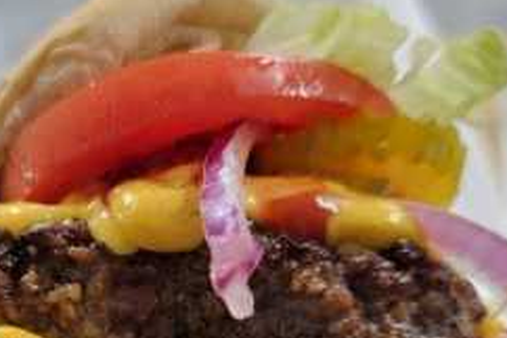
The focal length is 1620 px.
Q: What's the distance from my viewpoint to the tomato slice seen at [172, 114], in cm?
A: 23.4cm or so.
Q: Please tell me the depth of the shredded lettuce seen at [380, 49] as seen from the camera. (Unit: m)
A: Around 0.241m.
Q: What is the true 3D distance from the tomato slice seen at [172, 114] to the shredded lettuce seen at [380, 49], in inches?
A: About 1.3in.
